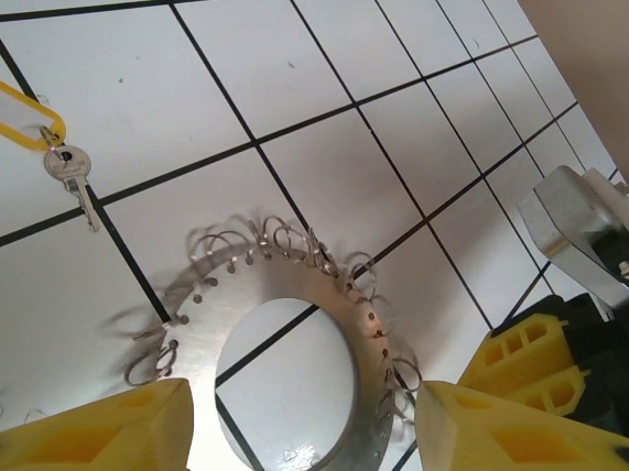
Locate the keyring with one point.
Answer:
(203, 306)

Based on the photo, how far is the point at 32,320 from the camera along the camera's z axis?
168 mm

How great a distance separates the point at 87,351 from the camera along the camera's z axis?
176 millimetres

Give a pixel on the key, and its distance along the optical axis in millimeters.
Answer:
(71, 174), 194 millimeters

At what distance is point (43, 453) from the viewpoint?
0.063m

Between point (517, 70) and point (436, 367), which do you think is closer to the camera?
point (436, 367)

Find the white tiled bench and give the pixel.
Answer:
[311, 64]

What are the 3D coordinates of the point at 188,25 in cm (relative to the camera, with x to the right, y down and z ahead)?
(-7.6, -12.7, 26.1)

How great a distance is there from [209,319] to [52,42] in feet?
0.519

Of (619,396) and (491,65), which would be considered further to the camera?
(491,65)

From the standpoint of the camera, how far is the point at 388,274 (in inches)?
11.23

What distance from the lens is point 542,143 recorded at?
47.6cm

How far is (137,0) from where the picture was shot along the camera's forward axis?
0.247 meters

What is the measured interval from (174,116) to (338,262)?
126 millimetres

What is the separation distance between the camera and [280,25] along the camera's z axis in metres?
0.306

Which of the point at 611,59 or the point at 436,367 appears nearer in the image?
the point at 436,367

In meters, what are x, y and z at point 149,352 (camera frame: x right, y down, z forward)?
(-0.073, 0.052, 0.189)

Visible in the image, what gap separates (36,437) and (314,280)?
19.1 centimetres

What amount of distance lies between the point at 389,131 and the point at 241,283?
0.587 ft

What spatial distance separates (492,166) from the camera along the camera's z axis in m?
0.403
